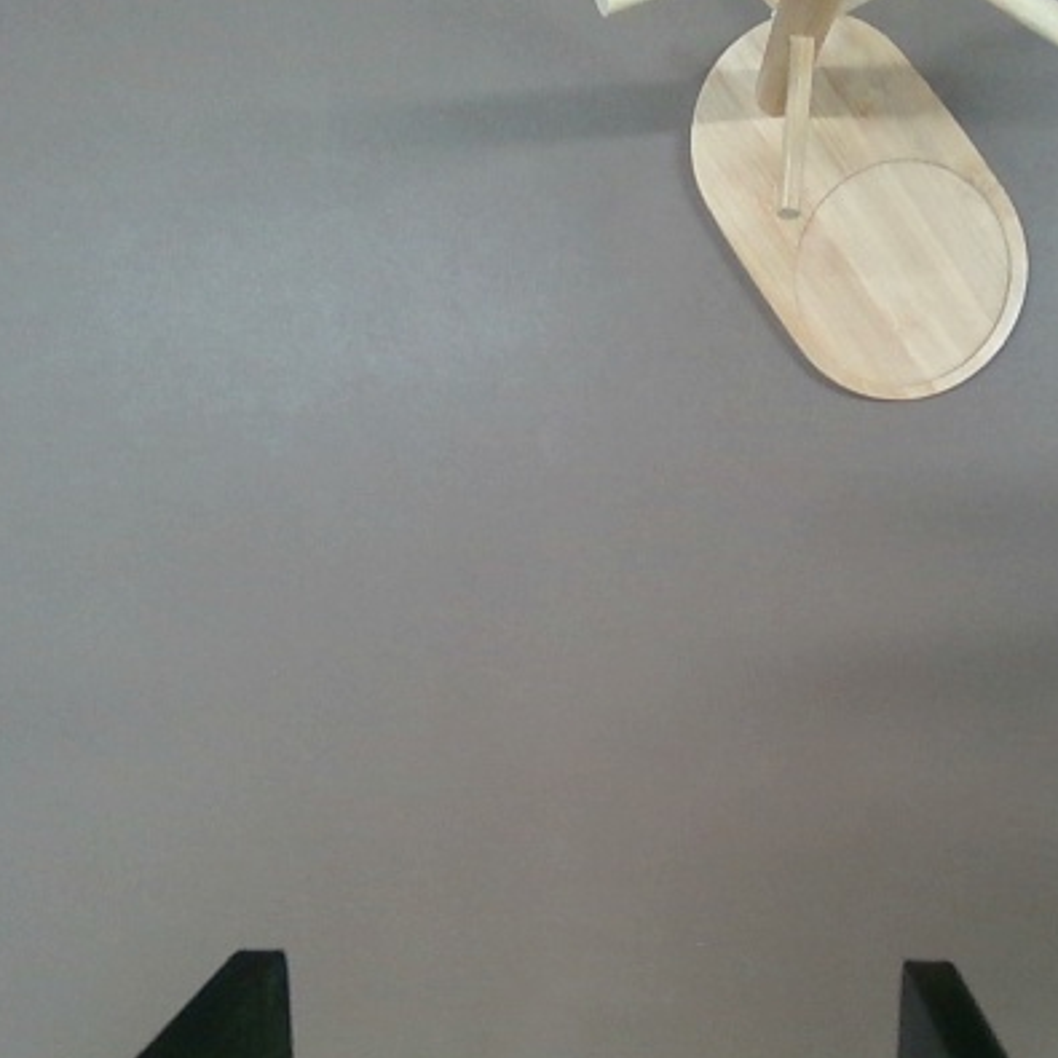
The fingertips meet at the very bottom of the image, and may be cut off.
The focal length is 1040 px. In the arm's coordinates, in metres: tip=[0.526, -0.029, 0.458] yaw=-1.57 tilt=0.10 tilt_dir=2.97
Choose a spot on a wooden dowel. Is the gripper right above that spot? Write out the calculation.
Wooden dowel: pixel (799, 97)
Where the gripper would land: (656, 587)
Gap right in the picture ~ 0.067 m
Gap up in the picture ~ 0.225 m
Picture right, in the arm's axes = (cos(yaw), sin(yaw)) = (cos(-1.57), sin(-1.57)) = (0.001, -1.000)
Picture up, in the arm's axes = (-sin(yaw), cos(yaw)) = (1.000, 0.001)
Move = gap right * picture right + gap up * picture up = 0.067 * (0.001, -1.000) + 0.225 * (1.000, 0.001) = (0.225, -0.067) m
Target = tip + move = (0.526, -0.029) + (0.225, -0.067) = (0.751, -0.096) m
Length of the move = sqrt(0.225**2 + (-0.067)**2) = 0.235 m
Lined up (within 0.02 m)? 0.235 >= 0.02, so no
